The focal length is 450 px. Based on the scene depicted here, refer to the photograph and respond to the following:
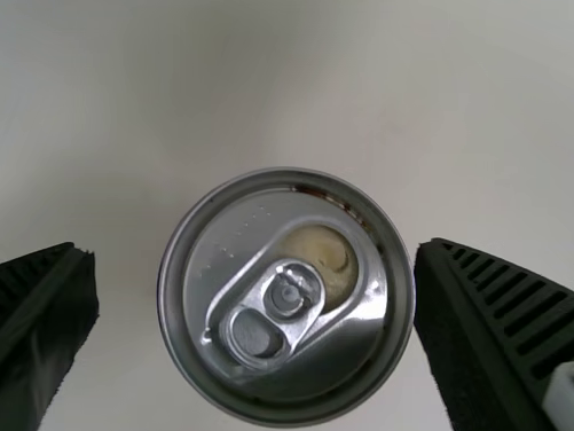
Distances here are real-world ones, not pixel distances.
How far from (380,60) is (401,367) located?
0.178 m

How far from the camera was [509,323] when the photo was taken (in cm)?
8.4

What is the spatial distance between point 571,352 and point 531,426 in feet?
0.057

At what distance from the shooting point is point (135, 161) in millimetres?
239

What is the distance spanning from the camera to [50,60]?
0.783 ft

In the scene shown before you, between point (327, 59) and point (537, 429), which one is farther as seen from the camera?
point (327, 59)

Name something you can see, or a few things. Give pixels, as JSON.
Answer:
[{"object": "can", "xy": [287, 296]}]

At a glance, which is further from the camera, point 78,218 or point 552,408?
point 78,218

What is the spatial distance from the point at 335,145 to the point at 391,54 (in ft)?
0.223

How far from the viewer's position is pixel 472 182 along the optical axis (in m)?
0.265

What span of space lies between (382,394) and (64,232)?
0.189 meters

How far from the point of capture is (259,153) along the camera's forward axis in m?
0.249

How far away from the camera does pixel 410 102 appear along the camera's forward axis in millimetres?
266

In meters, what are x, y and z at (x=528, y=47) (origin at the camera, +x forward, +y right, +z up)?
(0.283, 0.154, 0.107)

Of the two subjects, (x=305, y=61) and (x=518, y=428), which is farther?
(x=305, y=61)

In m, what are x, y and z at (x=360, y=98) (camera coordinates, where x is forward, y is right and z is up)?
(0.262, 0.043, 0.069)

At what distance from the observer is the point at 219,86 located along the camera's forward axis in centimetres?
25.0

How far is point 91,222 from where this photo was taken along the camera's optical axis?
23.1 cm
